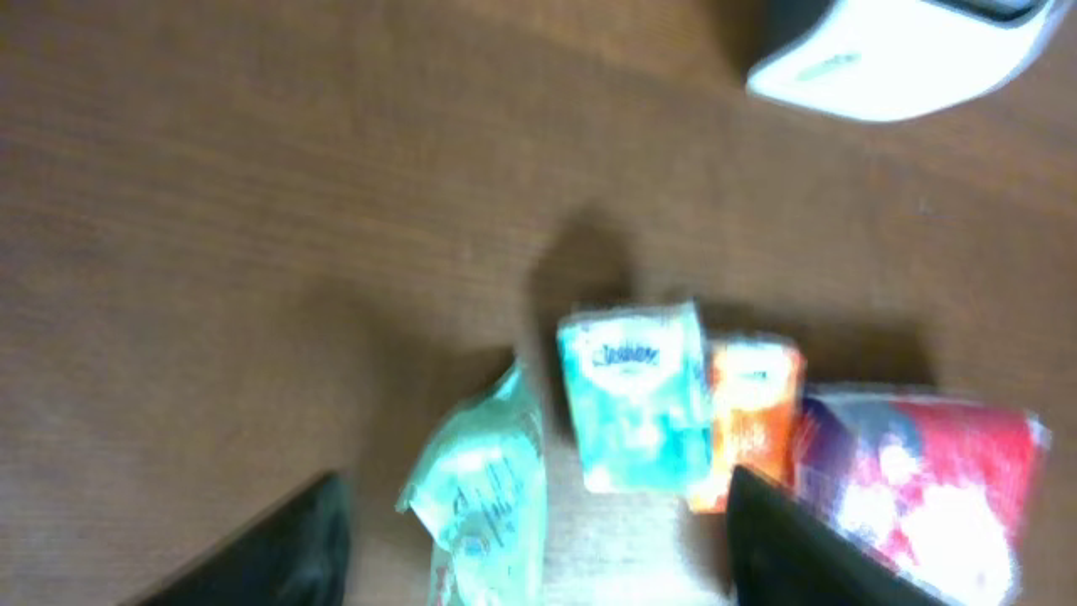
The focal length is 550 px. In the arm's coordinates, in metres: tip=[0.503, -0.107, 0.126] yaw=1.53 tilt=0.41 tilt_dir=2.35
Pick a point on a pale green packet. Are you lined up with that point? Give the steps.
Pale green packet: at (473, 494)
Where the gripper would land: (443, 333)
Offset right in the image ≈ 0.004 m
Offset up in the image ≈ -0.046 m
Image right, in the arm's axes = (cos(yaw), sin(yaw)) = (cos(1.53), sin(1.53)) = (0.041, 0.999)
Image up, in the arm's axes = (-sin(yaw), cos(yaw)) = (-0.999, 0.041)
Move = offset right × image right + offset up × image up = 0.004 × (0.041, 0.999) + (-0.046) × (-0.999, 0.041) = (0.046, 0.002) m
Target = tip + move = (0.503, -0.107) + (0.046, 0.002) = (0.549, -0.105) m
Length of the move = √(0.046² + 0.002²) = 0.046 m
Lined up (within 0.02 m)? 0.046 ≥ 0.02, so no
